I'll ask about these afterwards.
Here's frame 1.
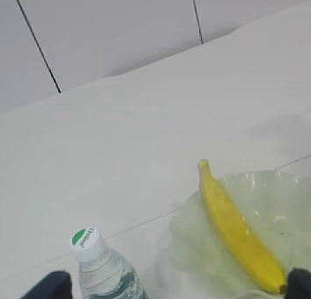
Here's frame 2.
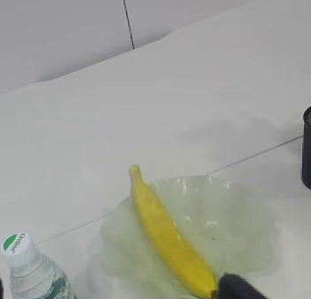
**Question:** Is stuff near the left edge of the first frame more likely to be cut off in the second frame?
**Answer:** Yes.

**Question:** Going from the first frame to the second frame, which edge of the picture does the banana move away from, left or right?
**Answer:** Right.

